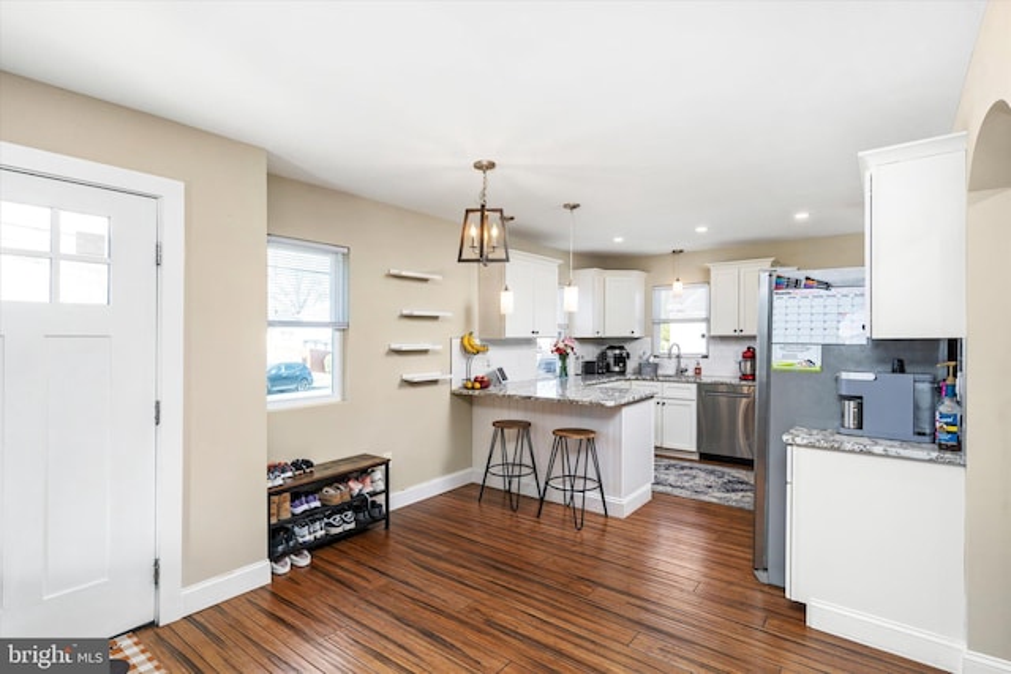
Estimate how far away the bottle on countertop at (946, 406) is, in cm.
220.7
